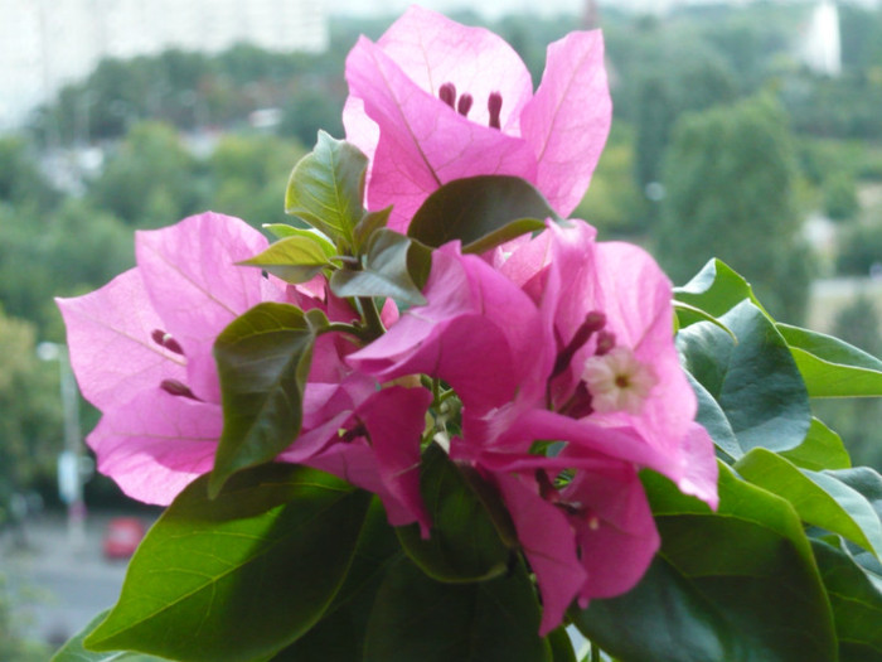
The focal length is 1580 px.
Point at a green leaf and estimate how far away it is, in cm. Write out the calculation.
Location: (261, 383)
Endpoints: (216, 492), (281, 305)
Span in pixels = sqrt((281 - 216)^2 + (492 - 305)^2) = 198 px
Physical span: about 3.6 cm
Depth = focal length * physical span / span in pixels = 1580 * 3.6 / 198 = 28.7 cm
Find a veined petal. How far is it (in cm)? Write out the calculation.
Location: (422, 136)
Endpoints: (347, 78), (531, 179)
Span in pixels = sqrt((531 - 347)^2 + (179 - 78)^2) = 210 px
Physical span: about 4.3 cm
Depth = focal length * physical span / span in pixels = 1580 * 4.3 / 210 = 32.4 cm
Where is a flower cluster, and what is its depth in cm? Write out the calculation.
Location: (452, 356)
Endpoints: (59, 300), (674, 351)
Span in pixels = sqrt((674 - 59)^2 + (351 - 300)^2) = 617 px
Physical span: about 12.0 cm
Depth = focal length * physical span / span in pixels = 1580 * 12.0 / 617 = 30.7 cm
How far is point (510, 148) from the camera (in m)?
0.322
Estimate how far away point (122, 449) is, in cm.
30.9
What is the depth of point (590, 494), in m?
0.298
